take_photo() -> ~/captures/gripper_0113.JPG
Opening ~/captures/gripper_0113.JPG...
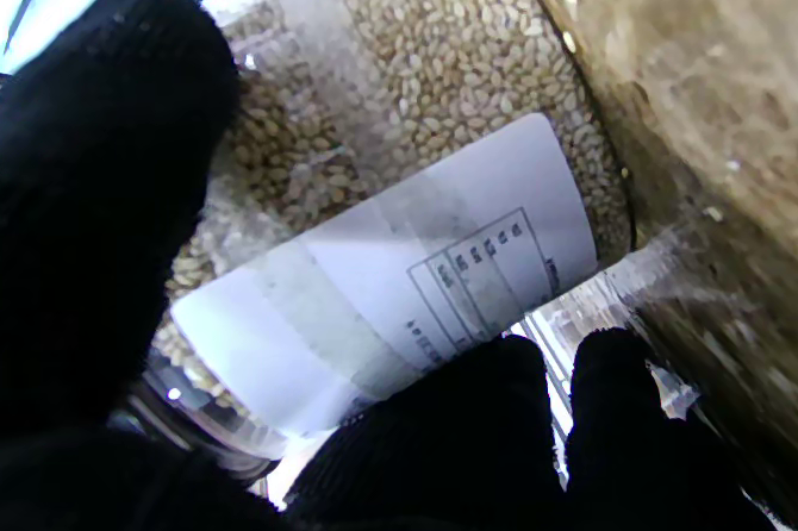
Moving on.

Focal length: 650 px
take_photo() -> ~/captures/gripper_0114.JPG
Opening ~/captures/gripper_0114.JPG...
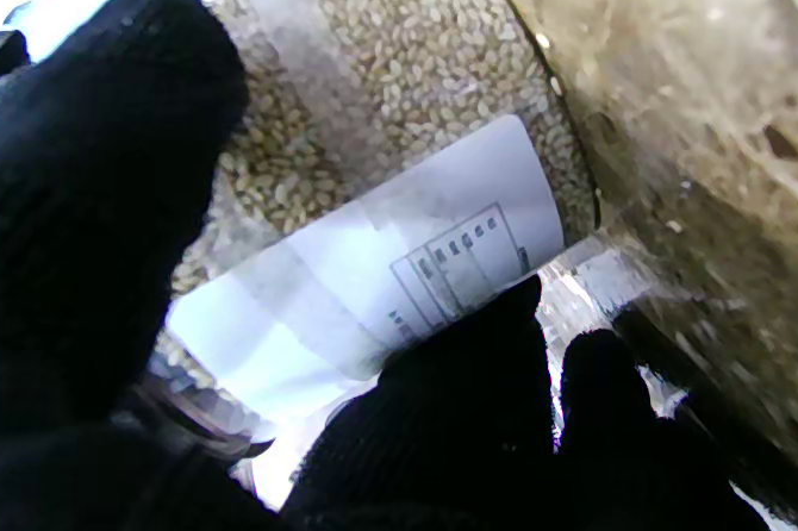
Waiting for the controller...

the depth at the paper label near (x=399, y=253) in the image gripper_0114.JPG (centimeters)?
10.5
